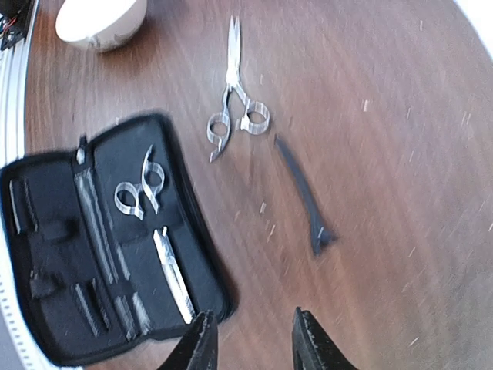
Sweeping the gripper from the image's left edge toward its right edge, which object does it meet first, the black pouch or the long scissors near (x=233, y=84)?
the black pouch
Is the x-value of the long scissors near (x=233, y=84) larger than that of the black pouch in the image?
yes
Would a gripper entering from the right border of the photo reach the smaller scissors near (x=149, y=167) sooner than one entering from the left border?
no
If you swept your eyes up from the bottom edge of the picture, which of the black pouch or the long scissors near (x=233, y=84) would you come to first?
the black pouch
